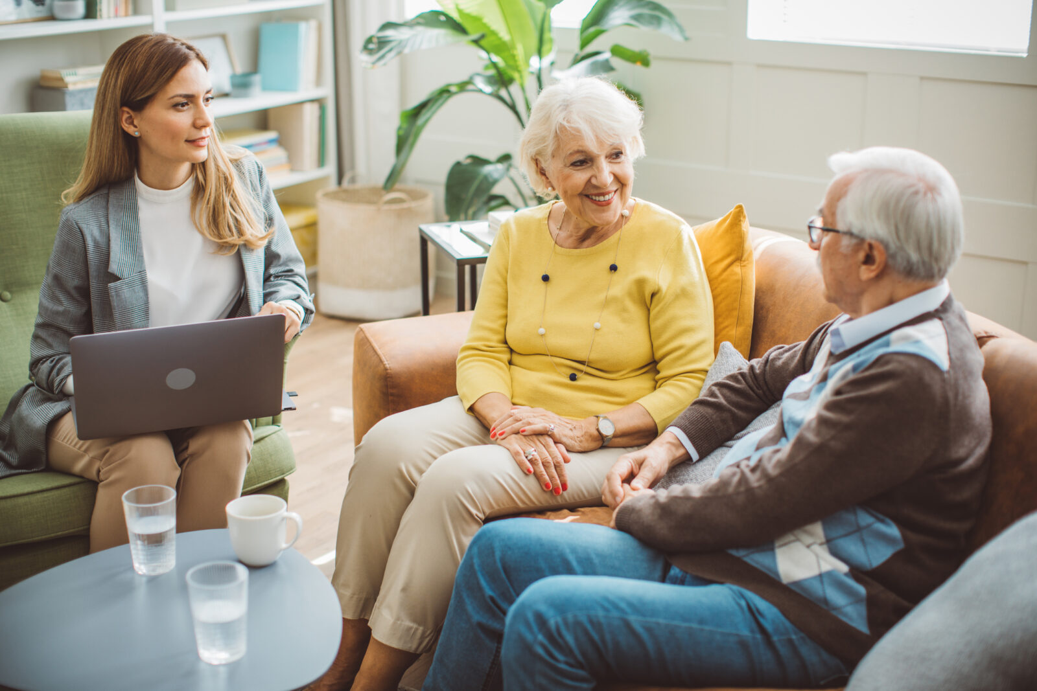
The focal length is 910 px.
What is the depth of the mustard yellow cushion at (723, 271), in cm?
180.2
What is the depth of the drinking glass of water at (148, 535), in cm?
131.7
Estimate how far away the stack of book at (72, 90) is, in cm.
290.0
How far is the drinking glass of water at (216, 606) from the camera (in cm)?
113.8
